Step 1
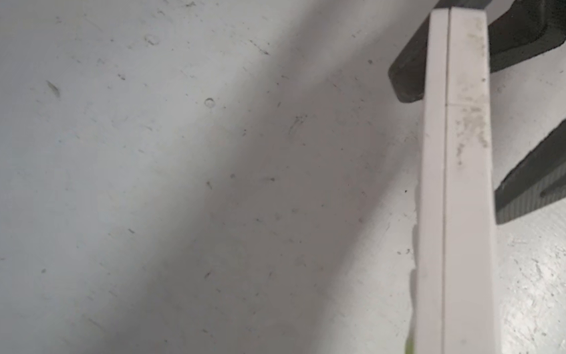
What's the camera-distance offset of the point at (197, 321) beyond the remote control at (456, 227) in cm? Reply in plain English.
It's 9.7 cm deeper.
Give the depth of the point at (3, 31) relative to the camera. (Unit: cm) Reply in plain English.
The depth is 19.6 cm.
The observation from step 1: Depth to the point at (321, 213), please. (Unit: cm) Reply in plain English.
It's 18.1 cm away.
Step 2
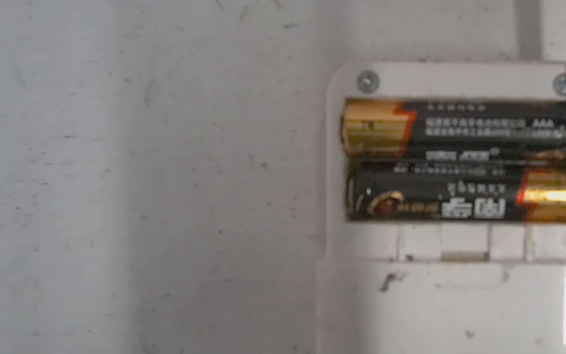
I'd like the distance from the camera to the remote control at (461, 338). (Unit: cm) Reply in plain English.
Close to 7.2 cm.
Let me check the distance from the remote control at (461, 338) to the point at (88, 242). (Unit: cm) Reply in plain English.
9.4 cm or so.
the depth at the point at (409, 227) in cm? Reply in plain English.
I'd estimate 7.7 cm.
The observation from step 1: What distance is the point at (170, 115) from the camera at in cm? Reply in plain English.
Looks like 19.0 cm.
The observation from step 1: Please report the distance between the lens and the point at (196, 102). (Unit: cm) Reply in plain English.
Maybe 19.2 cm.
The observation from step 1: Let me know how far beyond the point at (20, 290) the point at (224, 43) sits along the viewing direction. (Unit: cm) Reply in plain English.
I'd say 2.7 cm.
